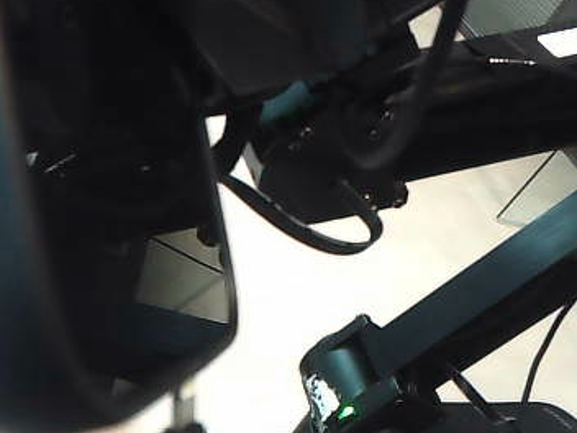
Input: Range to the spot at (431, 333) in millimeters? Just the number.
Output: 469
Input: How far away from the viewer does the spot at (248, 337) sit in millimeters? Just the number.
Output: 1850
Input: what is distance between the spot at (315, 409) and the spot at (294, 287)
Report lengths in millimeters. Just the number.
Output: 1589
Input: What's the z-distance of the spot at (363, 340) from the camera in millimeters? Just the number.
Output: 508
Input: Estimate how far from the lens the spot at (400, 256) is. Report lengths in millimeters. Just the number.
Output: 2474
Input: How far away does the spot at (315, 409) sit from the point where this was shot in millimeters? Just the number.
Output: 505
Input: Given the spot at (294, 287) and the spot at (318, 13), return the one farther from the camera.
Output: spot at (294, 287)
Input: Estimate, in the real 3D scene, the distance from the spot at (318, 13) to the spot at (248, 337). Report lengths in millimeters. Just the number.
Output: 1738
